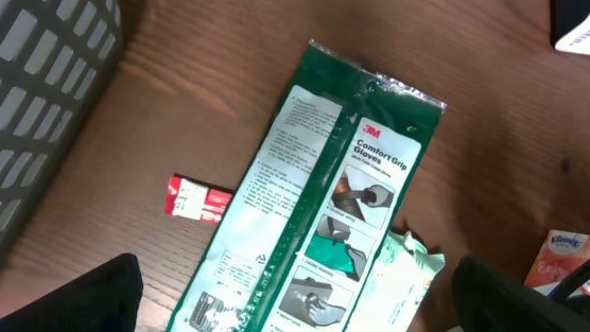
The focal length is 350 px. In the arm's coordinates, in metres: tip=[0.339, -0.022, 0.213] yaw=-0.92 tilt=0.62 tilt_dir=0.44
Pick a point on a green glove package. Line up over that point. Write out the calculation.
Green glove package: at (274, 291)
Going straight down, the gripper lands at: (257, 227)
Error right in the picture ≈ 0.014 m
Error up in the picture ≈ -0.051 m
Picture right, in the arm's axes = (cos(yaw), sin(yaw)) = (cos(-0.92), sin(-0.92)) = (0.606, -0.796)
Picture up, in the arm's axes = (-sin(yaw), cos(yaw)) = (0.796, 0.606)
Move = error right × picture right + error up × picture up = 0.014 × (0.606, -0.796) + (-0.051) × (0.796, 0.606) = (-0.032, -0.042) m
New position = tip + move = (0.339, -0.022) + (-0.032, -0.042) = (0.307, -0.064) m
Length of the move = √((-0.032)² + (-0.042)²) = 0.053 m
Lined up already (within 0.02 m)? 0.053 ≥ 0.02, so no
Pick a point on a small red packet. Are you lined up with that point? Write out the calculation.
Small red packet: at (198, 201)
Going straight down, the gripper lands at: (257, 227)
Error right in the picture ≈ -0.051 m
Error up in the picture ≈ 0.022 m
Picture right, in the arm's axes = (cos(yaw), sin(yaw)) = (cos(-0.92), sin(-0.92)) = (0.606, -0.796)
Picture up, in the arm's axes = (-sin(yaw), cos(yaw)) = (0.796, 0.606)
Move = error right × picture right + error up × picture up = -0.051 × (0.606, -0.796) + 0.022 × (0.796, 0.606) = (-0.013, 0.054) m
New position = tip + move = (0.339, -0.022) + (-0.013, 0.054) = (0.326, 0.032) m
Length of the move = √((-0.013)² + 0.054²) = 0.056 m
Lined up (within 0.02 m)? 0.056 ≥ 0.02, so no
